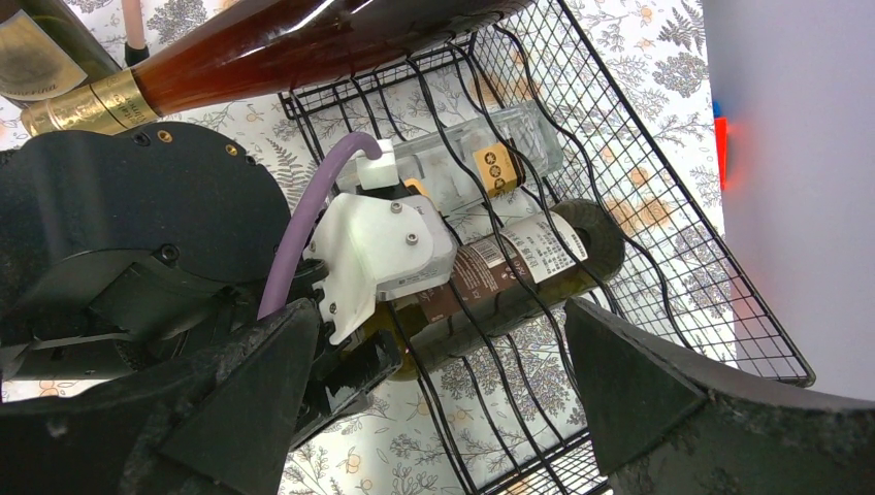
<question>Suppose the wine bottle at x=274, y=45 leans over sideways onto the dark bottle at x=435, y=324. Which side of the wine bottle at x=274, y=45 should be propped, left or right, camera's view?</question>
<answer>Right</answer>
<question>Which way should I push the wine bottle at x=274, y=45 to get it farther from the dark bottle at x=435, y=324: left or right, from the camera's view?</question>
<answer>Left</answer>
